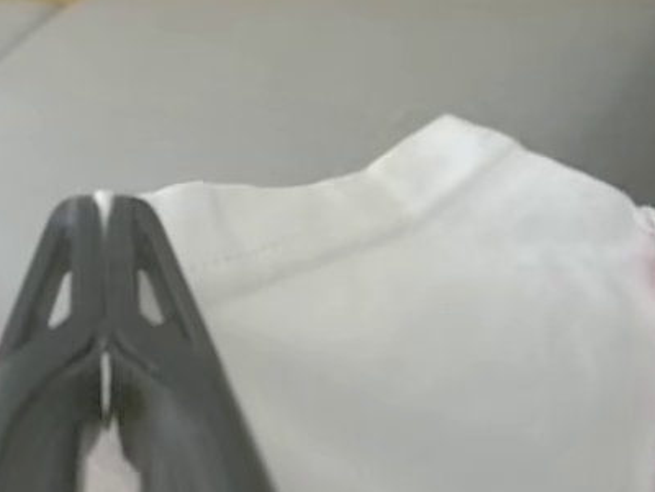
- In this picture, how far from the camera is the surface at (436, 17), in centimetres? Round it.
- 82 centimetres
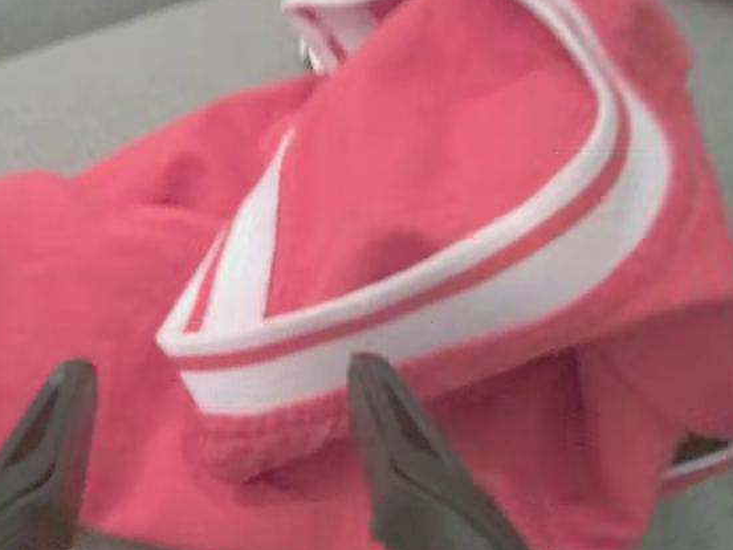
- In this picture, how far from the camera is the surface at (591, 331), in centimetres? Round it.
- 11 centimetres
